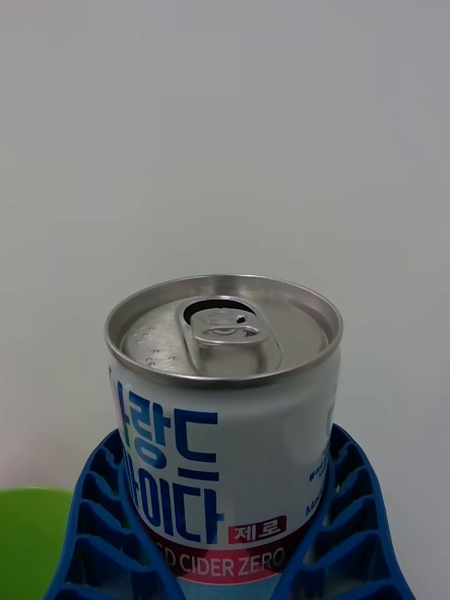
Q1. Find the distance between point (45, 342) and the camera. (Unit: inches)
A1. 15.6 in

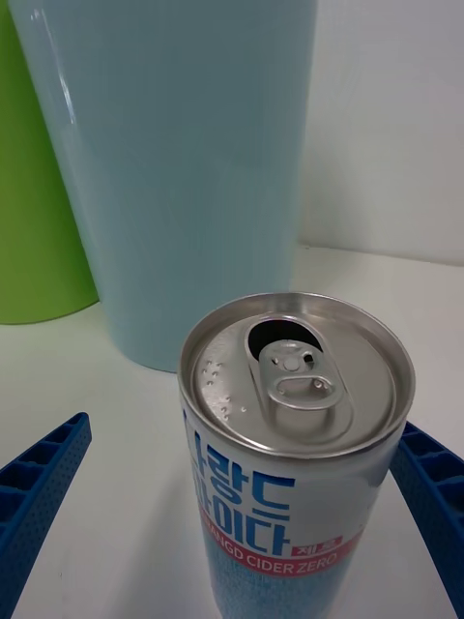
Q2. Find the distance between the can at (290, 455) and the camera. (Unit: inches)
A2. 2.6 in

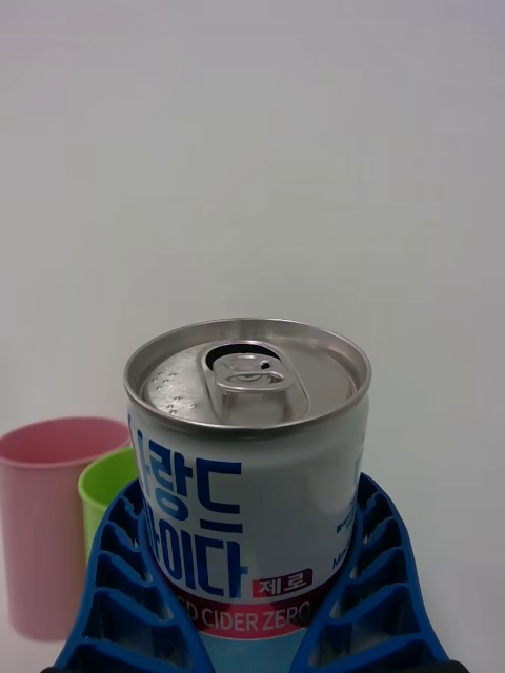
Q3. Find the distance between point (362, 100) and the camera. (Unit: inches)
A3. 19.6 in

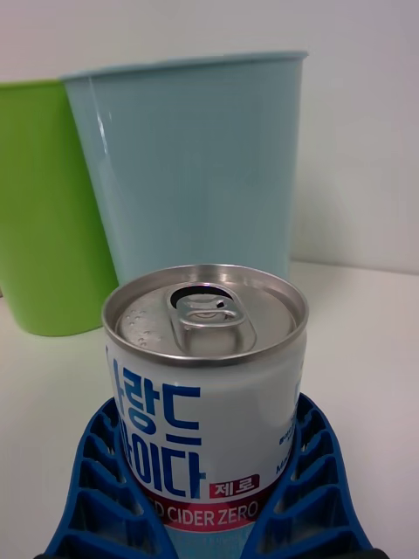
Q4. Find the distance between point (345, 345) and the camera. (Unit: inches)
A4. 12.1 in

